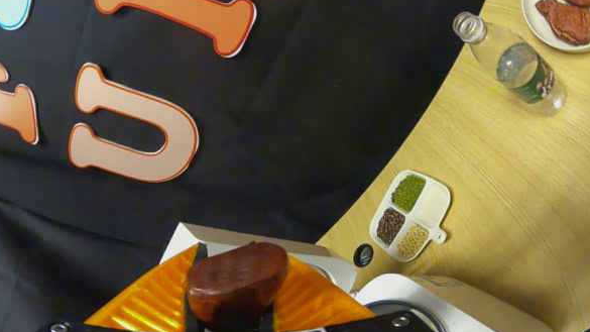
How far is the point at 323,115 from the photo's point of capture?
2.215 feet

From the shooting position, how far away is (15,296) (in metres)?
0.54

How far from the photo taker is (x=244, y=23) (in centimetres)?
51.4

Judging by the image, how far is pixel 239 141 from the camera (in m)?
0.70

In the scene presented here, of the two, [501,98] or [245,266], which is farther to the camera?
[501,98]

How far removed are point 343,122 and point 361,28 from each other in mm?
230

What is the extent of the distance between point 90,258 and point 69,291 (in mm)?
144

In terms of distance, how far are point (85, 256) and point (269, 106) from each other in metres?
0.71

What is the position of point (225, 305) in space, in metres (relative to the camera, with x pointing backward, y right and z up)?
(-0.085, -0.017, -0.046)

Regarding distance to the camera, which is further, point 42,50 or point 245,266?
point 42,50

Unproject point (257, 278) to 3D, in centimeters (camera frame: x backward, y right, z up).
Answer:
(-8.8, -0.9, -3.7)

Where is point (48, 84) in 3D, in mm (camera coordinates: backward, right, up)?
(-534, -530, 180)

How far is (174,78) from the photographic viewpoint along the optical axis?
57.0 cm

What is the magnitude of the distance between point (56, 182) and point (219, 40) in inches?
26.45

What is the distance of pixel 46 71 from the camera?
1.683ft

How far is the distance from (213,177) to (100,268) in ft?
1.53

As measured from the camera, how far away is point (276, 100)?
637mm

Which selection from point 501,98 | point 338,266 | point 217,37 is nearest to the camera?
point 338,266

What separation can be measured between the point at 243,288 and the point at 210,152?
25.68 inches

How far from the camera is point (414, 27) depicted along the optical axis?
0.57 metres

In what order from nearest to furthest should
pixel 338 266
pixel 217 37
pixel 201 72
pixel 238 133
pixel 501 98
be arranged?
pixel 338 266, pixel 501 98, pixel 217 37, pixel 201 72, pixel 238 133

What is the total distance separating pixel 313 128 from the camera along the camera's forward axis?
0.69 metres

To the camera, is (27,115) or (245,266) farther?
(27,115)
